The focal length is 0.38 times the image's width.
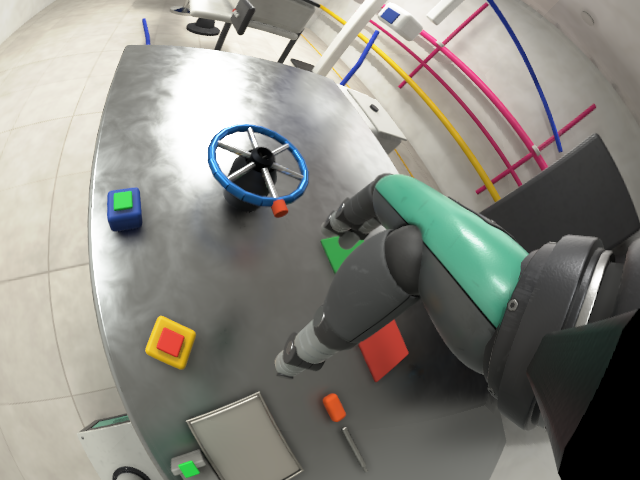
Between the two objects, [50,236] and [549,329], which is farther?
[50,236]

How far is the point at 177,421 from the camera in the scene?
237 mm

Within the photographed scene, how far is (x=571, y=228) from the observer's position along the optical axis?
96.1 centimetres

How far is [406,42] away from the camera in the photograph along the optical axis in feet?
10.792

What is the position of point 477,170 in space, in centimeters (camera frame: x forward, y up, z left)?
(279.9, 96.1, -217.7)

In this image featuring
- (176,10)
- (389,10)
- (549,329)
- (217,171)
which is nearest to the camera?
(549,329)

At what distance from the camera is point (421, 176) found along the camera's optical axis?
131.63 inches

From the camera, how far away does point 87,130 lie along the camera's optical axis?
1.006 metres

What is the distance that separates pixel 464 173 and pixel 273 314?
3811mm

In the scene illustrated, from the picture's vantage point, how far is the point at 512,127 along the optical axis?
2313 mm

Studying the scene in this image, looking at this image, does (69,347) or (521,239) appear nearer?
(69,347)

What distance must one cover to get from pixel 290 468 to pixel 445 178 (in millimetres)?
4042

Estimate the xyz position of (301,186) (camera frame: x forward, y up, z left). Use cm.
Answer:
(42.2, 9.4, 3.3)

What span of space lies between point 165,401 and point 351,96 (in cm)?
181.2

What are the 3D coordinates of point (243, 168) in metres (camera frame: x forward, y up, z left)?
(0.372, 0.116, 0.124)

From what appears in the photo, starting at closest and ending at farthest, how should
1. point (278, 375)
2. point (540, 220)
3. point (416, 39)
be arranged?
point (278, 375) < point (540, 220) < point (416, 39)

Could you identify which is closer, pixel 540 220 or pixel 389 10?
pixel 540 220

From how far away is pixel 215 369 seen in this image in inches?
12.12

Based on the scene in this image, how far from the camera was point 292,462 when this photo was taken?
0.276 metres

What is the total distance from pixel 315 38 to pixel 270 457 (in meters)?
6.819

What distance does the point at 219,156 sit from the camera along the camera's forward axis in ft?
1.599

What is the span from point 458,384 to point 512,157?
11.318 ft

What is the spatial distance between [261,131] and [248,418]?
19.92 inches
